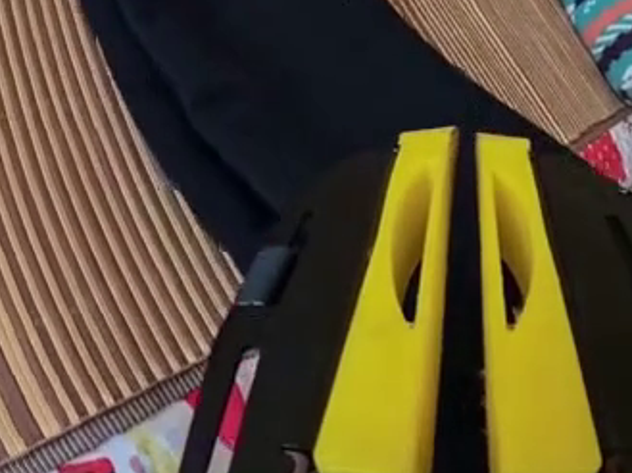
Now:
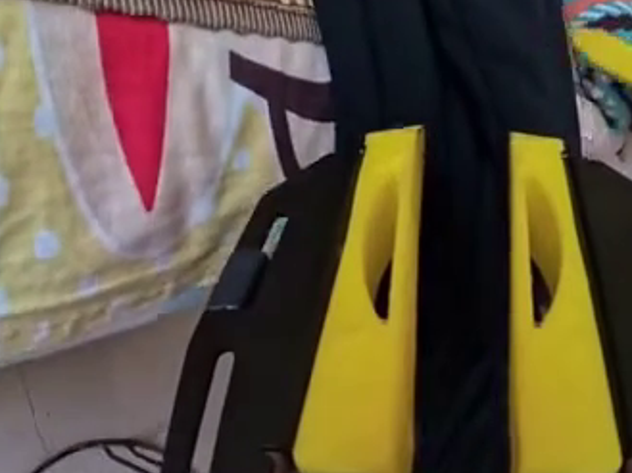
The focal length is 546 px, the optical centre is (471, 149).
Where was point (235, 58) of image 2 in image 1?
hidden
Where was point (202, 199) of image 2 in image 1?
hidden
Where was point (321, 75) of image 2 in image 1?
hidden
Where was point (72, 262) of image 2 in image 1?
out of view
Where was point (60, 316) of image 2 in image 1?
out of view
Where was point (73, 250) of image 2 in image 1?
out of view
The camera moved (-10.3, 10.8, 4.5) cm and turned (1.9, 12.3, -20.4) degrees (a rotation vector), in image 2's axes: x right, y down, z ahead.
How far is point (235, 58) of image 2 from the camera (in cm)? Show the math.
In image 1: hidden, so can't triangulate
Depth ≈ 20.0 cm
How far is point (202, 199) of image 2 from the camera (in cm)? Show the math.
In image 1: hidden, so can't triangulate
Depth ≈ 19.1 cm
